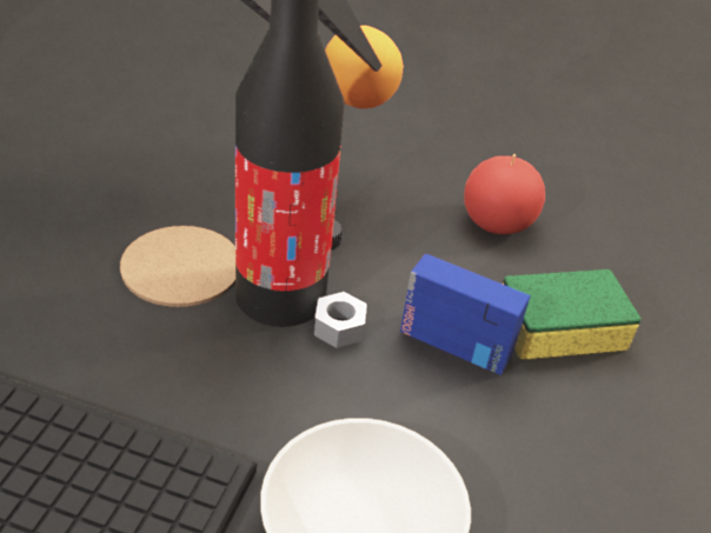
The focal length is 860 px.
Operator: depth from camera for the nut at x=339, y=328
Round it.
Robot: 67 centimetres.
Operator: Which one's further back, the spot at x=11, y=107 or the bottle at x=287, y=151?
Robot: The spot at x=11, y=107.
Operator: How far into the scene is the box at x=463, y=313, counting from the camera? Round it.
Robot: 66 centimetres.
Operator: Where along the depth axis is the spot at x=595, y=313, counting from the camera? Round it.
Robot: 69 centimetres.
Operator: Please tell me the depth of the sponge at x=573, y=314 as seen from the camera. Round it.
Robot: 69 centimetres.
Operator: distance from camera to the spot at x=324, y=460? Round it.
Robot: 58 centimetres.
